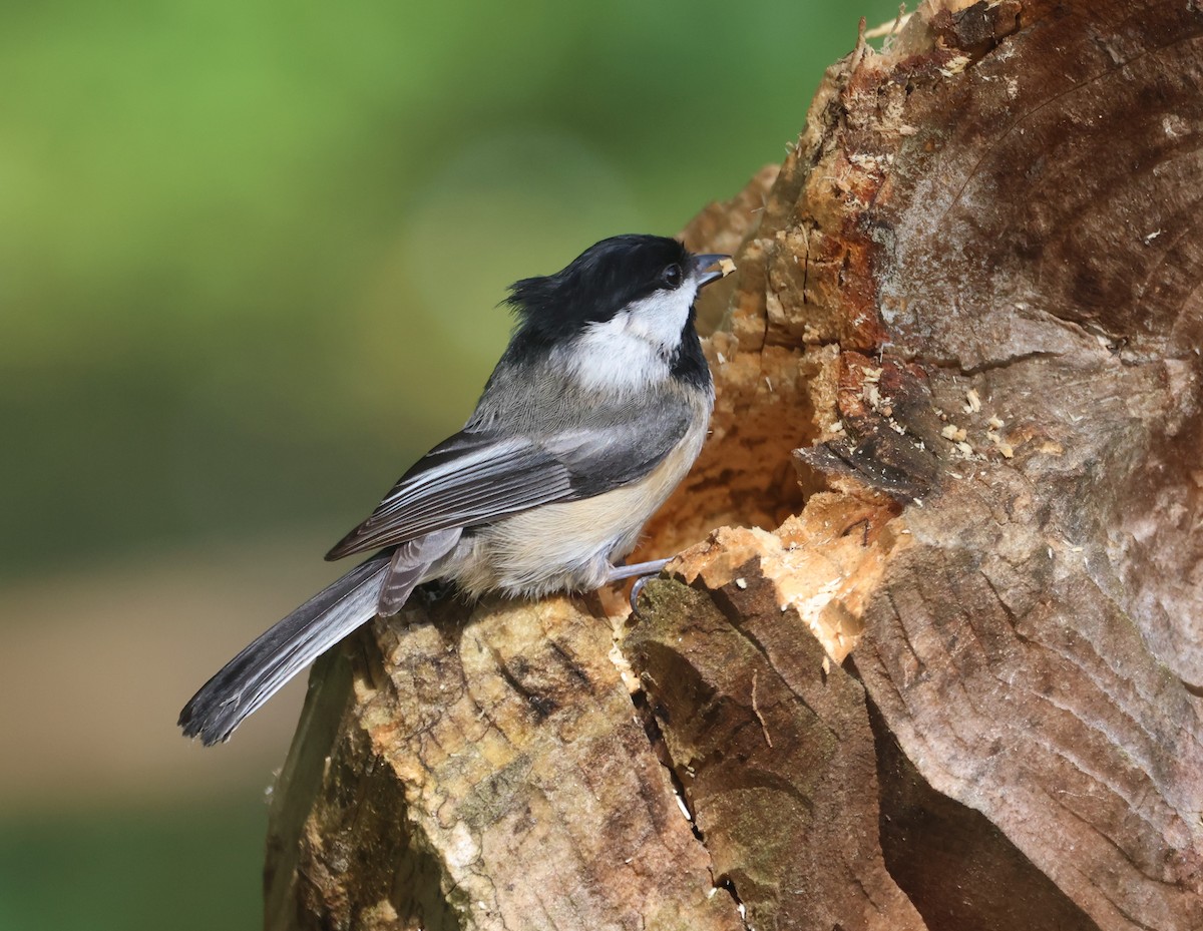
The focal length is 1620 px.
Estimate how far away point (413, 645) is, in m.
0.240
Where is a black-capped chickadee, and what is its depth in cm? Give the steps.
Location: (521, 462)
Edge pixels: (204, 741), (723, 256)
Apparent size = √((723 - 204)² + (741 - 256)²) = 710 px
Real size ≈ 12.2 cm
Distance = focal length · real size / apparent size = 1620 · 12.2 / 710 = 27.8 cm
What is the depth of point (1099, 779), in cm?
21.7
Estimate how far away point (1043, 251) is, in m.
0.237
